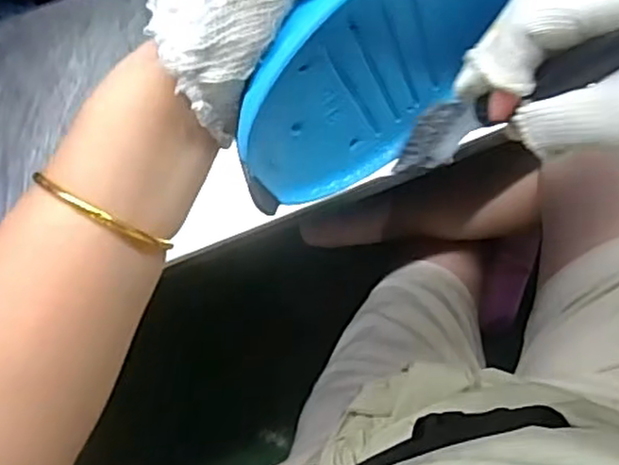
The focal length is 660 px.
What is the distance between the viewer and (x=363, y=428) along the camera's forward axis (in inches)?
17.56

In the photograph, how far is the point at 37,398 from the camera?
11.34 inches

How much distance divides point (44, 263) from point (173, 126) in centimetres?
6.9

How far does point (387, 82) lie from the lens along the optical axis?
309 mm

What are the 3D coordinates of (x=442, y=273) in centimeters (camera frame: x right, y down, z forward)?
(14.2, 4.1, 68.2)

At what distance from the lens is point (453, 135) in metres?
0.30

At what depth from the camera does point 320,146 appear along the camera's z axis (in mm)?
313

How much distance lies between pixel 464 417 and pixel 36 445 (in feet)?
0.71

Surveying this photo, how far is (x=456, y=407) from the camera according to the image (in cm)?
39.9

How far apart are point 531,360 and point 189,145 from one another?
1.250 ft

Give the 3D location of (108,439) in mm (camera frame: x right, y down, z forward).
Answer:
(-129, 139, 515)

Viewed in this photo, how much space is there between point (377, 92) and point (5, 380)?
18.6 cm

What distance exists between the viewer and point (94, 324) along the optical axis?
0.30 m

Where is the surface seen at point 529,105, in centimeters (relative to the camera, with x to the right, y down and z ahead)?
(9.0, -5.2, 25.4)

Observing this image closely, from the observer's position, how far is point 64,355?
0.29m

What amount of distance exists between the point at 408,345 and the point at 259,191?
1.097 ft

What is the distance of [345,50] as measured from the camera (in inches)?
11.27
